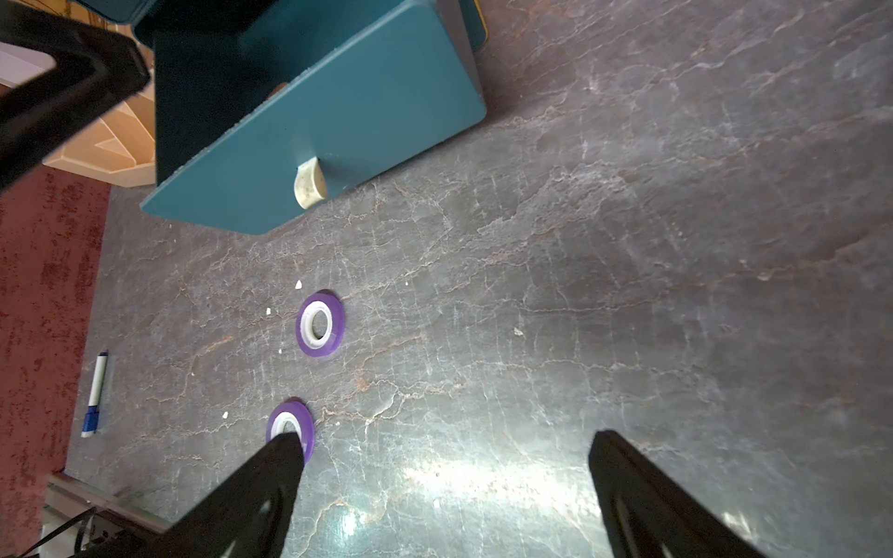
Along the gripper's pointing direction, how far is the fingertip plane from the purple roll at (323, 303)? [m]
0.178 metres

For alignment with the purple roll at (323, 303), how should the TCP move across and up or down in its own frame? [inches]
Left by 4.2 inches, down by 2.4 inches

